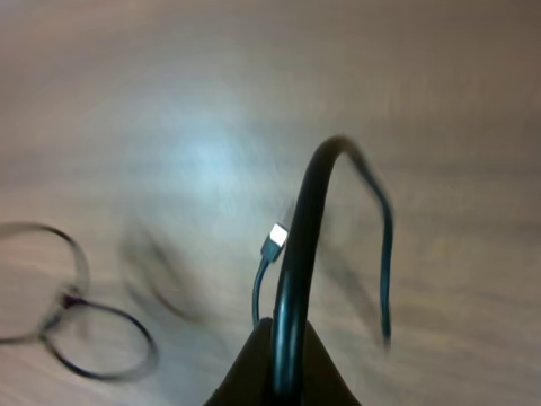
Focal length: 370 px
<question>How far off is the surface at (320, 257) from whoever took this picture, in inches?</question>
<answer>14.1 inches or so.</answer>
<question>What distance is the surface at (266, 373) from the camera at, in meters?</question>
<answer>Somewhere near 0.066 meters.</answer>
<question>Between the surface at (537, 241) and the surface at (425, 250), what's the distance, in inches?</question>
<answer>3.3 inches</answer>
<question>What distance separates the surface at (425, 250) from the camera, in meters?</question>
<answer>0.314 meters from the camera.</answer>
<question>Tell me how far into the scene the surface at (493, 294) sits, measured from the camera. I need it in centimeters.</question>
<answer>Looks like 29.1 centimeters.</answer>
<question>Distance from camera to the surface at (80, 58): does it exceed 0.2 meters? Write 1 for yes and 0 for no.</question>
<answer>1</answer>
